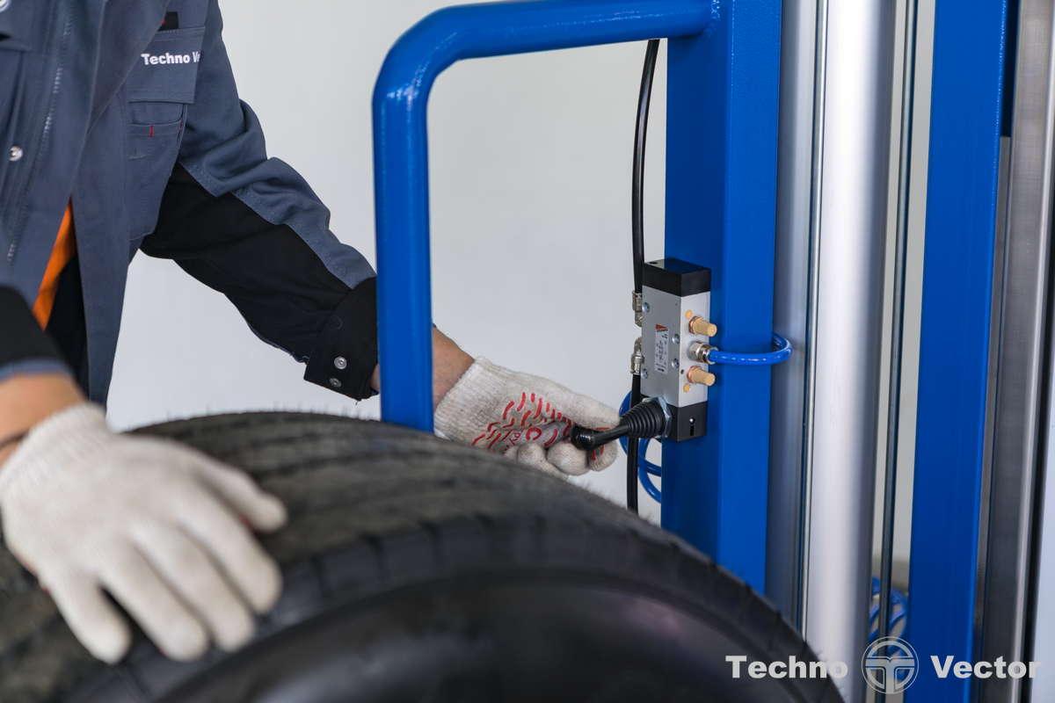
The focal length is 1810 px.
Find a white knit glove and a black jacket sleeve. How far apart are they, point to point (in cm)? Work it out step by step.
White knit glove: at (524, 419), depth ≈ 147.1 cm
Black jacket sleeve: at (272, 283), depth ≈ 159.3 cm
Offset in the image plane ≈ 25.1 cm
Depth offset = 159.3 − 147.1 = 12.2 cm
Straight-line distance = √(offset in the image plane² + depth offset²) = √(25.1² + 12.2²) = 27.9 cm
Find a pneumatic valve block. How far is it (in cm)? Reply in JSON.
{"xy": [679, 343], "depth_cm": 134.6}
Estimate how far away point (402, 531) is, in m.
1.015
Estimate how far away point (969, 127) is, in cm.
129.5
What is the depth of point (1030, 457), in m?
1.342
